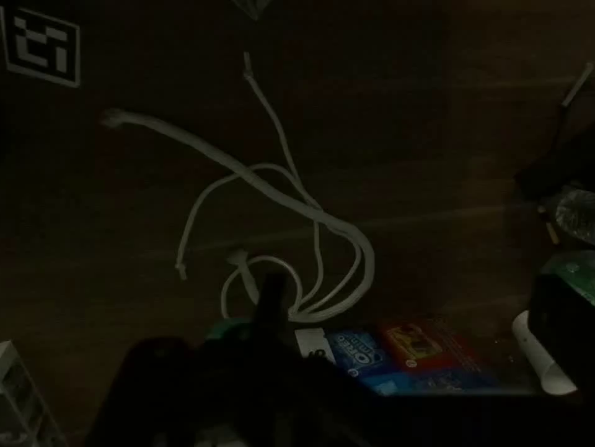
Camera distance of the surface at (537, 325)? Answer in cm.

15.1

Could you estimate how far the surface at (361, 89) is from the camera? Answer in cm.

53.5

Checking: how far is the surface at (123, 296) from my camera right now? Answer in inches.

23.9

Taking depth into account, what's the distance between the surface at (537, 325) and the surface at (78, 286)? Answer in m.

0.572

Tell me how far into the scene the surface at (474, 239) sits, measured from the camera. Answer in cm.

64.0

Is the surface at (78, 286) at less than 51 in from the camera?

yes

